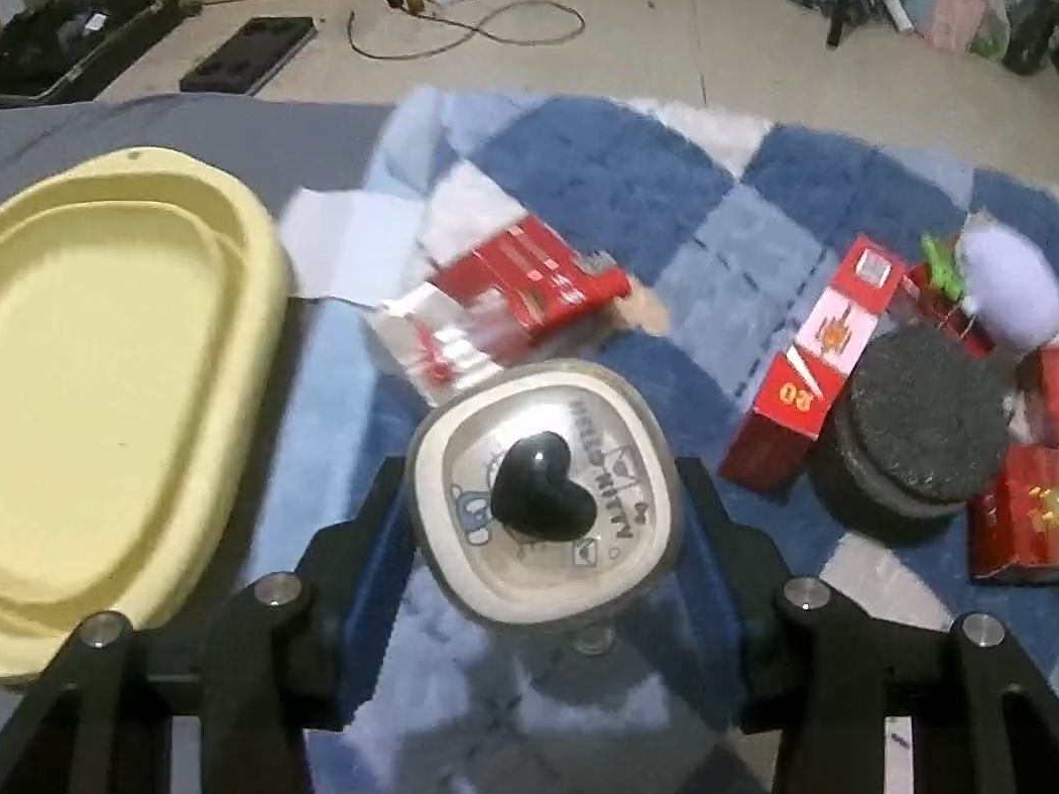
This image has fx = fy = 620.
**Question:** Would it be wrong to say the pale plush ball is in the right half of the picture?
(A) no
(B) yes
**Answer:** (A) no

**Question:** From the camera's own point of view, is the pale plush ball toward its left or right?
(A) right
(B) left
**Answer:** (A) right

